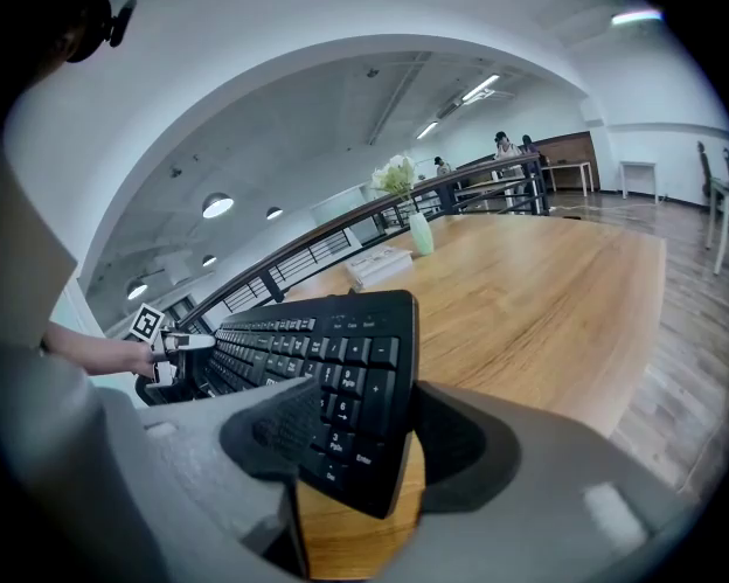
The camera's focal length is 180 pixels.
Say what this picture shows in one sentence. A gripper with dark finger pads holds a black keyboard by its numpad end above a light wooden table.
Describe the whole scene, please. A wide fisheye view shows a black keyboard held between gripper jaws over a wooden table, with a second device with a square black-and-white marker and a person's arm at the left. A pale green vase of white flowers and what looks like a stack of books or papers sit further back on the table. Behind a dark railing there are a few people, white tables and ceiling lights in a large white room.
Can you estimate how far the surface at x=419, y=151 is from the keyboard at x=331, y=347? 24.2 ft
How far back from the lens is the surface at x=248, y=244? 17.4 ft
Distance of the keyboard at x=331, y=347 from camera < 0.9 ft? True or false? true
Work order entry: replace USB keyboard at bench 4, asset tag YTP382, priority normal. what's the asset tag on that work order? The asset tag is YTP382.
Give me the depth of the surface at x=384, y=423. 0.3 ft
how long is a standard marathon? About 42.2 km
